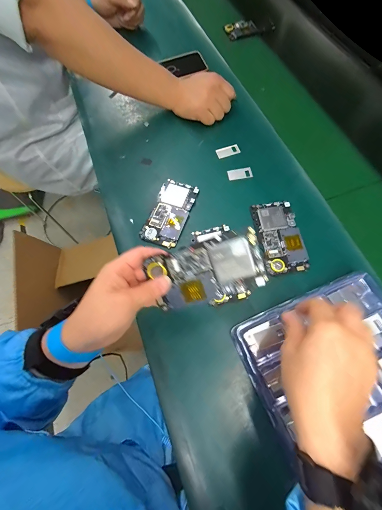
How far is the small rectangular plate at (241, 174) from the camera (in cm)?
44.7
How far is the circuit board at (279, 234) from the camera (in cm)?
39.1
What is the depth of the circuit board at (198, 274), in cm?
26.6
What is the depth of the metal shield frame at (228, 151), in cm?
46.9
